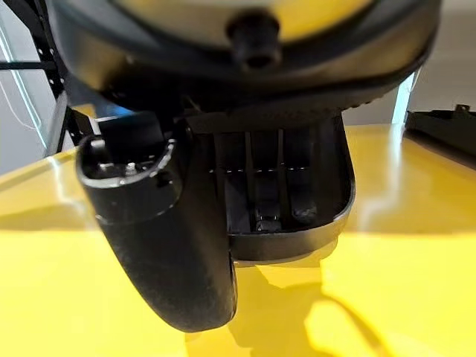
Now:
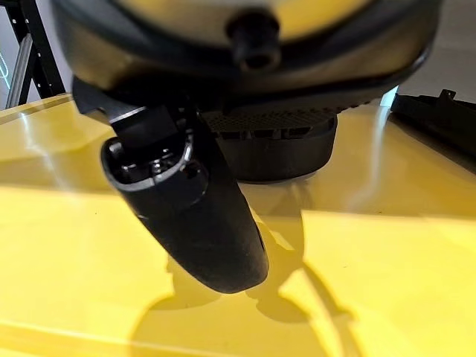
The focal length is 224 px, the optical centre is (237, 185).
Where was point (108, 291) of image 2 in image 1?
[159, 342]
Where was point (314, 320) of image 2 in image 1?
out of view
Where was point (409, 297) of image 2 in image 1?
[461, 332]
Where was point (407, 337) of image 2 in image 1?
out of view
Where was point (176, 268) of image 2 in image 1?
hidden
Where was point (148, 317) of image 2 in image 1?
out of view
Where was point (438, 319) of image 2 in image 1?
out of view
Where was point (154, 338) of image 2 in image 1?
out of view
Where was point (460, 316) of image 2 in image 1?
out of view
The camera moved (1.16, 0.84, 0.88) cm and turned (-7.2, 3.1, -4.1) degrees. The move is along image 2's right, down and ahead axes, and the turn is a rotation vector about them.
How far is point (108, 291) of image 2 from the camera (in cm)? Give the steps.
Match in image 1: (159, 342)
Lens distortion: small
With the camera's turn undone = (159, 342) rotated by (7.2, -3.1, 4.1) degrees = (142, 300)
Disparity in x = 142 - 108 = 34 px
Pixels from centre = 142 - 237 = -95 px
Depth = (focal length × move right - pixels from centre × move ahead) / disparity = (224 × 1.16 - (-95) × 0.88) / 34 = (259.84 - (-83.6)) / 34 = 343.44 / 34 = 10.1 cm
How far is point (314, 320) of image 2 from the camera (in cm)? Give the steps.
Match in image 1: out of view, so can't triangulate
Estimated depth ≈ 9.4 cm
